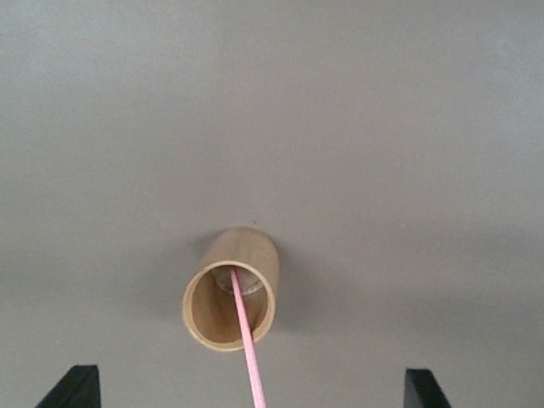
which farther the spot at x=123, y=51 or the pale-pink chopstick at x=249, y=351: spot at x=123, y=51
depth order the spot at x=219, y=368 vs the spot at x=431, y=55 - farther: spot at x=219, y=368
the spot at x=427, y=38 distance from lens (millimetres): 508
